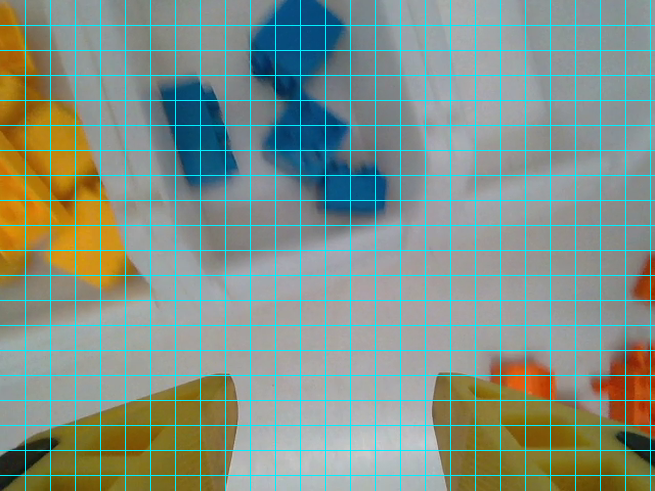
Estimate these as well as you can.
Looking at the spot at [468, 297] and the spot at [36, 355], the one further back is the spot at [468, 297].
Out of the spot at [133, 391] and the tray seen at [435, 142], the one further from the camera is the spot at [133, 391].
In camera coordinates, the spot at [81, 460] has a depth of 5.9 cm.
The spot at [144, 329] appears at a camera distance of 18.9 cm.
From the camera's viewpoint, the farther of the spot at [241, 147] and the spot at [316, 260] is the spot at [241, 147].
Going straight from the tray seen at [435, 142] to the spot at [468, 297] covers 12.3 cm.
